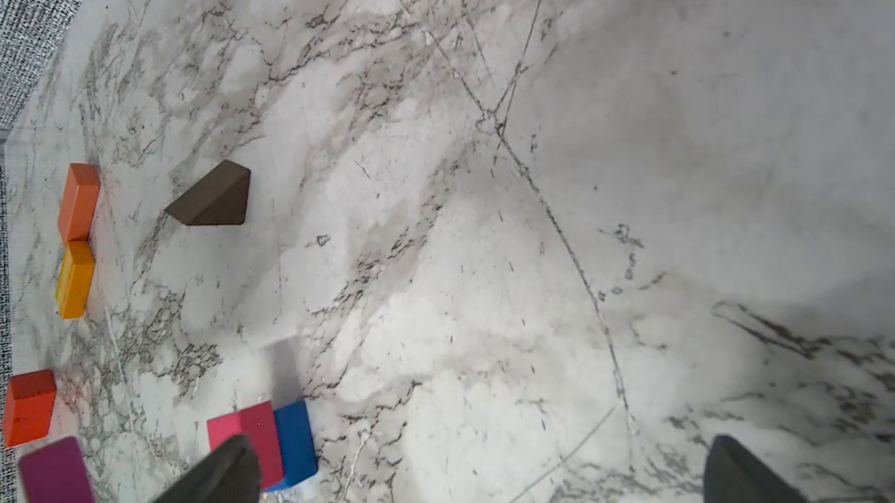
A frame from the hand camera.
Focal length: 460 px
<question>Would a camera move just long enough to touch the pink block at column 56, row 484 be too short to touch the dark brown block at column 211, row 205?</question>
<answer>yes</answer>
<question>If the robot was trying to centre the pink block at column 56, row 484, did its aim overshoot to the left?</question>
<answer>no</answer>
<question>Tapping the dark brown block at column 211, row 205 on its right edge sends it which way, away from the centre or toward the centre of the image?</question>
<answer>away from the centre</answer>
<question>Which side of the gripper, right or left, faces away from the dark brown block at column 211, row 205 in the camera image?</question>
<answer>right</answer>
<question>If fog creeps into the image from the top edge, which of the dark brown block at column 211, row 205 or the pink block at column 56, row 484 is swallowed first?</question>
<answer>the dark brown block</answer>
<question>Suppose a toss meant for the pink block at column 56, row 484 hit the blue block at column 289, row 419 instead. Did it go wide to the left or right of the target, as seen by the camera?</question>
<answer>right</answer>
